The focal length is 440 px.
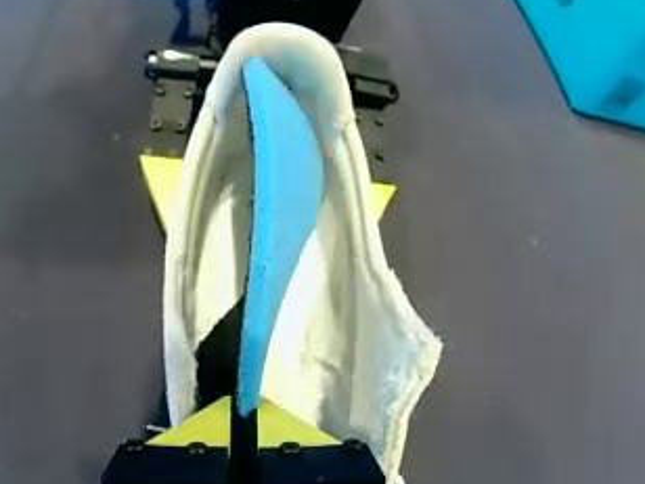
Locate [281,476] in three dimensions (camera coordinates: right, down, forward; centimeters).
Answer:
(-0.6, 4.6, 7.8)

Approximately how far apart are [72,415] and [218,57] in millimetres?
197

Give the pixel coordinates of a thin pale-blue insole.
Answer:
(264, 204)

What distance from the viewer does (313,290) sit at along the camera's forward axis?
0.157m

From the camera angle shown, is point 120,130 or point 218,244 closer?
point 218,244

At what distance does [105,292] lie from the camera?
0.206 meters

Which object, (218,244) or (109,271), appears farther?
(109,271)

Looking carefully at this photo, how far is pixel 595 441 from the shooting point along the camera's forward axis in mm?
237

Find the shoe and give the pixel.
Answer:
(363, 330)

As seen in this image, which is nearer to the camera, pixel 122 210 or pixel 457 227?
pixel 122 210

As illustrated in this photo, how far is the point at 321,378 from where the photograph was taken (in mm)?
151

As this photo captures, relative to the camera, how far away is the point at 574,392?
0.245 metres

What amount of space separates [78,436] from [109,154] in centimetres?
16.0

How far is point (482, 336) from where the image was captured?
0.243 metres

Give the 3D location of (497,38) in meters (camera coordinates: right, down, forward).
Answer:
(0.164, -0.179, 0.347)

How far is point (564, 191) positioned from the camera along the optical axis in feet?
0.978

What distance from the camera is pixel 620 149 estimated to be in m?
0.338

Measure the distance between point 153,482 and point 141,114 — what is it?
0.229 meters

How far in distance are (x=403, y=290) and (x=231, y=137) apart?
0.140m
